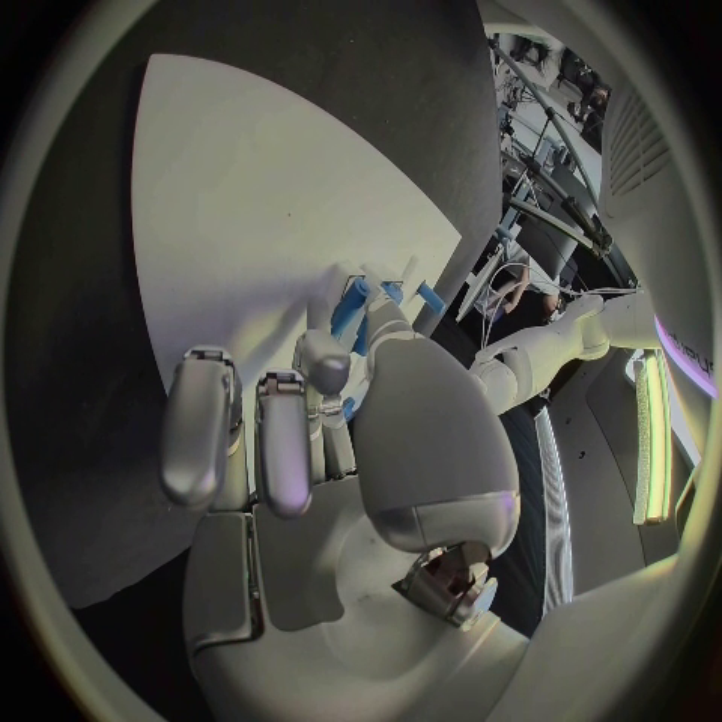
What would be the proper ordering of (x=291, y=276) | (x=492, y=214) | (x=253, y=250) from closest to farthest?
(x=253, y=250), (x=291, y=276), (x=492, y=214)

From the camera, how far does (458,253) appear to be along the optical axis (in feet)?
1.155

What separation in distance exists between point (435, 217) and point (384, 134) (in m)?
0.127

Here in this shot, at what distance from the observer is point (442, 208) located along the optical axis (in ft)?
0.647

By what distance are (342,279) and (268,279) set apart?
5.2 centimetres

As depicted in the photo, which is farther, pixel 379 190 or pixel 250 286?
pixel 379 190

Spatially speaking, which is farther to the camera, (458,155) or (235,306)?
(458,155)

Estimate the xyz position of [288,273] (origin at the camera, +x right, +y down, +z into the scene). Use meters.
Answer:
(-0.039, -0.040, 0.108)

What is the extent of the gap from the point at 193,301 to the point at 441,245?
11.41 inches

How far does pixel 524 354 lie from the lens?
0.317 meters

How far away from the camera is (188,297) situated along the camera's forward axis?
0.232ft

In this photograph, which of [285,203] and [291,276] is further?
[291,276]

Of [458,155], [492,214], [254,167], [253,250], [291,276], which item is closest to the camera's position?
[254,167]

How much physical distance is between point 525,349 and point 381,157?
1.301 ft

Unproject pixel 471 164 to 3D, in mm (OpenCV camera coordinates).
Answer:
(143, -194, 181)

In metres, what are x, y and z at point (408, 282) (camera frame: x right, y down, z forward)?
(0.063, -0.074, 0.229)

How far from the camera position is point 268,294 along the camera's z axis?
0.348 ft

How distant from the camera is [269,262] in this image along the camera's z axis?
0.095m

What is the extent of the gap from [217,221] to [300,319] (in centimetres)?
8.1

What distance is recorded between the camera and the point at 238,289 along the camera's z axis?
0.294ft

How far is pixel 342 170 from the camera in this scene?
3.57 inches

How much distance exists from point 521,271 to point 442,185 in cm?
176.2

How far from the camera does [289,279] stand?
0.366 ft
